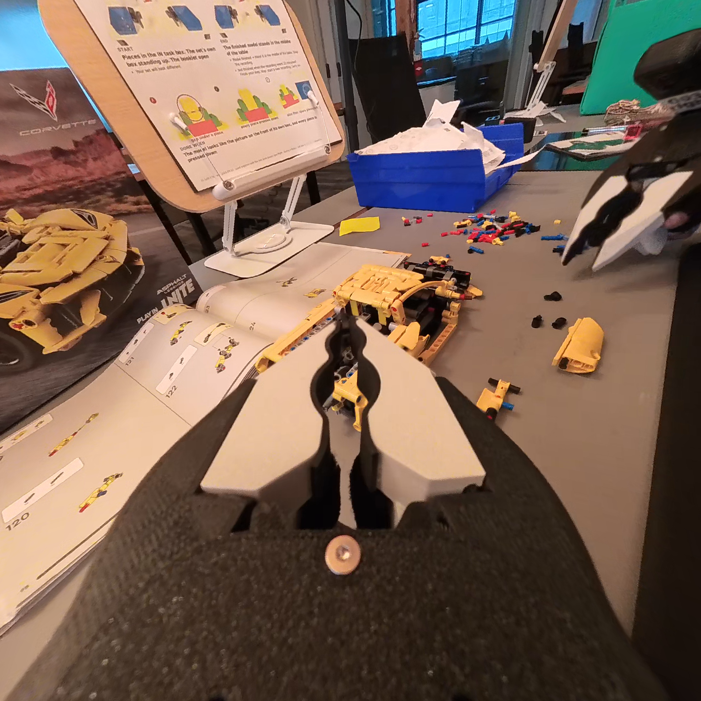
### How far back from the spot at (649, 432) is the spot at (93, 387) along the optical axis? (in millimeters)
roughly 126 mm

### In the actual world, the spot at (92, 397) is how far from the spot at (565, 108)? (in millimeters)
roughly 1877 mm

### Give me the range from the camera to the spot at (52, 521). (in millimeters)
roughly 215 mm

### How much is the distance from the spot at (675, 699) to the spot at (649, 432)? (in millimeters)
roughly 141 mm

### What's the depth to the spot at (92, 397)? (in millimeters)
roughly 312 mm

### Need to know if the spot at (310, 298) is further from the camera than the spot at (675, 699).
yes

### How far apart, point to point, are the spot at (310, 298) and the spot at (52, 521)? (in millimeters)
roughly 299 mm

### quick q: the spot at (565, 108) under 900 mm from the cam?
no

